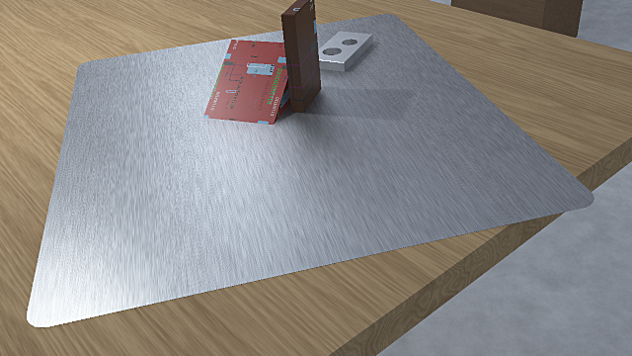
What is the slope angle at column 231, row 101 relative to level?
31 degrees
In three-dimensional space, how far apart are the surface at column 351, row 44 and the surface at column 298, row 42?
183 mm
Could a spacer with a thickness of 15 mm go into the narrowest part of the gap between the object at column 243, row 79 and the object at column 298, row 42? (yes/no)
no
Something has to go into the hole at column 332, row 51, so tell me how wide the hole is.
23 mm
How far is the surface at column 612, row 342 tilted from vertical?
90 degrees
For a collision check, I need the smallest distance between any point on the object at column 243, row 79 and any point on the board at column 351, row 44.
50 mm
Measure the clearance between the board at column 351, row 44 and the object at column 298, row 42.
49 mm
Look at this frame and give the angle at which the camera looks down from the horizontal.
34 degrees
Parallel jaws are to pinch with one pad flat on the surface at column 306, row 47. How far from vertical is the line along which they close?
90 degrees
